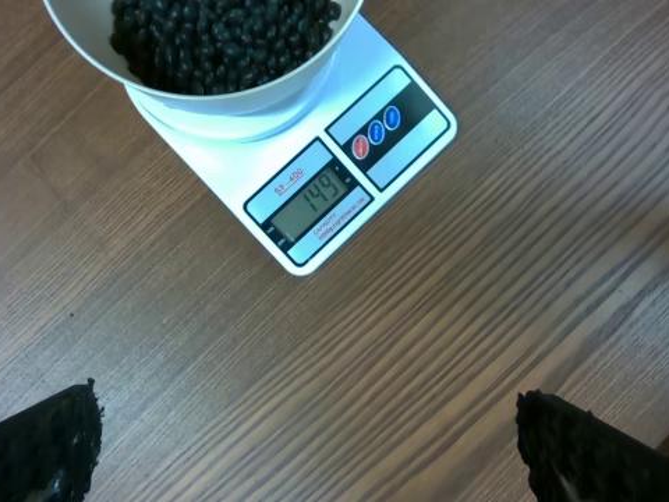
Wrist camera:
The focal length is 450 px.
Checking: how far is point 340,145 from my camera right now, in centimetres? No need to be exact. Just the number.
30
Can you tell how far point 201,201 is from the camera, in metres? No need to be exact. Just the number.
0.31
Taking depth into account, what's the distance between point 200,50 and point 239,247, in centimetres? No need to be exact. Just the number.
12
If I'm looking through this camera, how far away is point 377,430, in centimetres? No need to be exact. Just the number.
30
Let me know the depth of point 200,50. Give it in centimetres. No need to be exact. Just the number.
25
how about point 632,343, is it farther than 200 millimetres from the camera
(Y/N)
Y
